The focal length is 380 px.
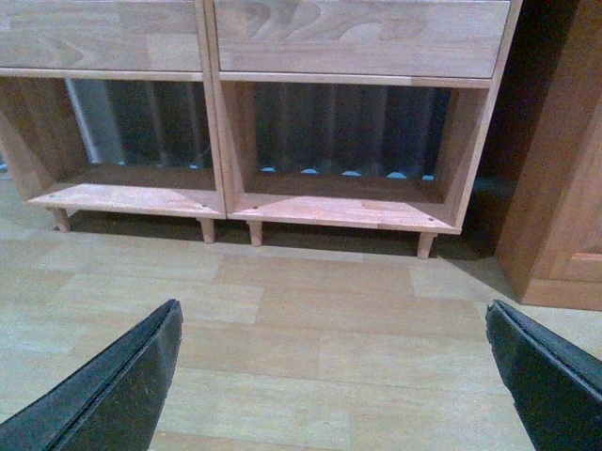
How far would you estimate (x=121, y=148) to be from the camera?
1.23 meters

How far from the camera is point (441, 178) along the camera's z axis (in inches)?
41.32

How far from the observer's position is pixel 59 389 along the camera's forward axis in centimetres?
6.6

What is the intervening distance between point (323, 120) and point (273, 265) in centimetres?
46.6

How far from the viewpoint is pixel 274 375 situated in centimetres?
71.5

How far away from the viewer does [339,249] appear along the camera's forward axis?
1.07 metres

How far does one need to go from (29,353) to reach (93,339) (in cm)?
11.9

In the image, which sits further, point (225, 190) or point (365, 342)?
point (225, 190)

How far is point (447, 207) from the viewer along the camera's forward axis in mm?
1016

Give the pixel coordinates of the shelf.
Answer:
[339, 140]

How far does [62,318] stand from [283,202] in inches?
24.11

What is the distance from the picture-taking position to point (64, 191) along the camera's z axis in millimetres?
1125

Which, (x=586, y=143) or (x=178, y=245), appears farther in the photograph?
(x=178, y=245)

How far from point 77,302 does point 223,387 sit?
17.65 inches

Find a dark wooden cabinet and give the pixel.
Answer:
(564, 207)

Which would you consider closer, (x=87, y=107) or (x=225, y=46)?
(x=225, y=46)

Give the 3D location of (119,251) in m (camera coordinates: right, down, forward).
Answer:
(-0.518, 0.061, 1.066)

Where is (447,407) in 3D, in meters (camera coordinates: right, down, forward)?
(0.258, 0.313, 0.656)

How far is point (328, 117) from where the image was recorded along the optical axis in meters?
1.13
